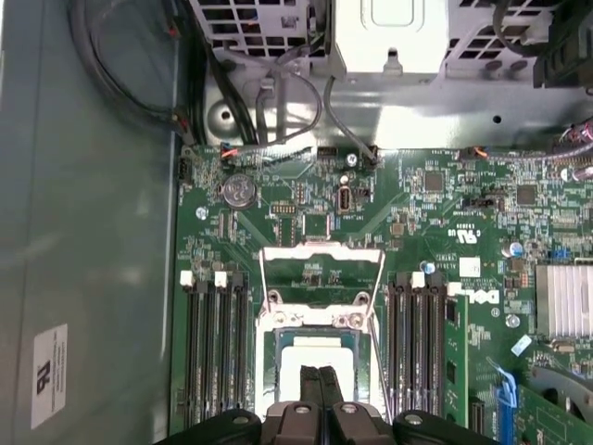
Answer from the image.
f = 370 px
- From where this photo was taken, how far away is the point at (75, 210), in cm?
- Estimated at 13.5 cm.
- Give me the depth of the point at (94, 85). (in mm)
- Somewhere near 145 mm.
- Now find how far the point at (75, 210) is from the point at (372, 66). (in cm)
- They're about 13.1 cm apart.
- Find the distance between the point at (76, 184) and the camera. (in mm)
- I'd estimate 136 mm.
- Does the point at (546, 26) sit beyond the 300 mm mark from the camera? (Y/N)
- N
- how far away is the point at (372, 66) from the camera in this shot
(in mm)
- Estimated at 153 mm.
